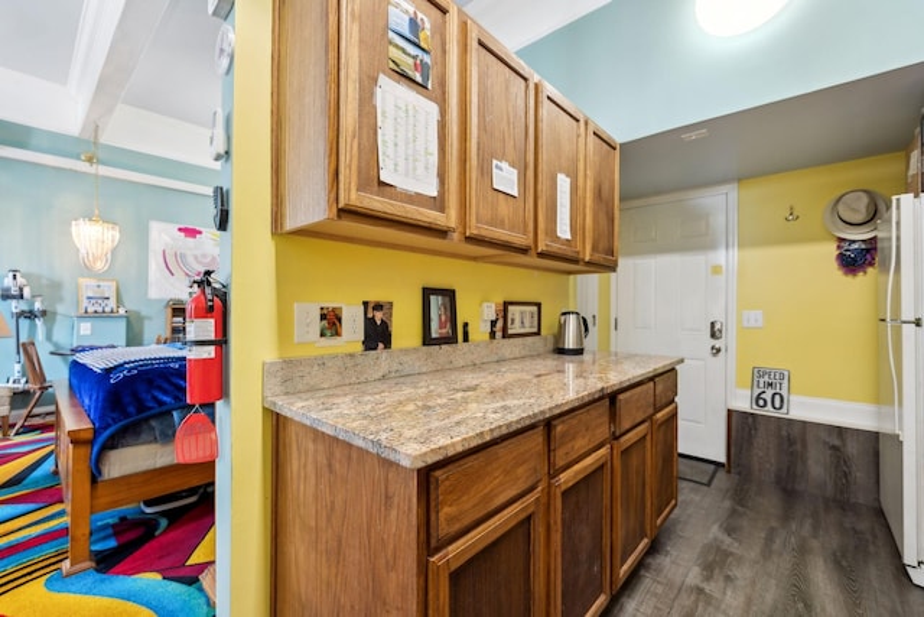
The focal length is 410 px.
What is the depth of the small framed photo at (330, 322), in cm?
133.2
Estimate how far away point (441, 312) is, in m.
1.701
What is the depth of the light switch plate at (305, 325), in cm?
126.5
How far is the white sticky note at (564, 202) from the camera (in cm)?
184.4
